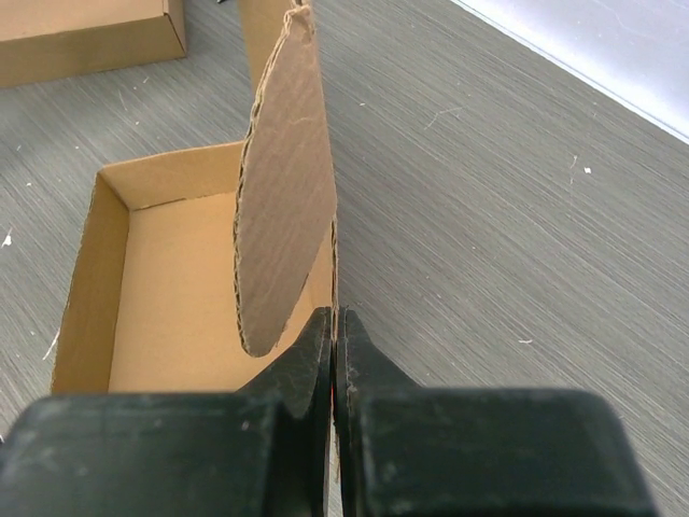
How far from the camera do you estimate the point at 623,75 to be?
19.21 inches

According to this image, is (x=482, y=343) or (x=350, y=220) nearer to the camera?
(x=482, y=343)

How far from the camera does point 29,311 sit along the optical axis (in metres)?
0.412

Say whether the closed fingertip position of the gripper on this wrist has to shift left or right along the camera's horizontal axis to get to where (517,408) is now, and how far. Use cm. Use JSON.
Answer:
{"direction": "right", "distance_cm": 1.6}

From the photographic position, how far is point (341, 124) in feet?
1.596

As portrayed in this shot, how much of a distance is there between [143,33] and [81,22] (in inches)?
2.61

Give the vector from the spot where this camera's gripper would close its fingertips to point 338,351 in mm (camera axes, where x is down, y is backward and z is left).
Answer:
(4, 45, -2)

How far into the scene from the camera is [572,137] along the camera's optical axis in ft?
1.545

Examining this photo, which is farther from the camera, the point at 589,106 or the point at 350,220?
the point at 589,106

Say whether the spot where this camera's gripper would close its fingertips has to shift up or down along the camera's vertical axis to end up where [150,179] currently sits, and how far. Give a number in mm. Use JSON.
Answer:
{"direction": "up", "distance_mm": 100}

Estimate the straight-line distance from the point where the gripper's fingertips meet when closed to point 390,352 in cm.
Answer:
25.2

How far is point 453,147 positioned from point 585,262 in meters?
0.182

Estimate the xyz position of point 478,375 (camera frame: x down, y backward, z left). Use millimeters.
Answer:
(100, -379, -126)

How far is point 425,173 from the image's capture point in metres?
0.458

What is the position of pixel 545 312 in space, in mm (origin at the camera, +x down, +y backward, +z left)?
(47, -398, -195)

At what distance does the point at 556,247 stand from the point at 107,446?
45.7 cm

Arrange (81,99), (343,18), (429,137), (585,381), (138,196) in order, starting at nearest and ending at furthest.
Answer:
(585,381) → (138,196) → (429,137) → (81,99) → (343,18)

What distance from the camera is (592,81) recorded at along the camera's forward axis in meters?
0.500

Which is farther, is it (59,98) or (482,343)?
(59,98)

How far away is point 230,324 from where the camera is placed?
15.28 inches

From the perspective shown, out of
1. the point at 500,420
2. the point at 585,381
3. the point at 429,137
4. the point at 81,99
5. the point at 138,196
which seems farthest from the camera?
the point at 81,99

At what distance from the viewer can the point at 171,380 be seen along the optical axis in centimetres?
37.1

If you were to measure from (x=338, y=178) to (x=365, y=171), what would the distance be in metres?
0.030

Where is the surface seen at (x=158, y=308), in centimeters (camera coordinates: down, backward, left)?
(4.3, -39.8, 17.0)

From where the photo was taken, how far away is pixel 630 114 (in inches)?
18.90

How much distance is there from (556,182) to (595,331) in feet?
0.530
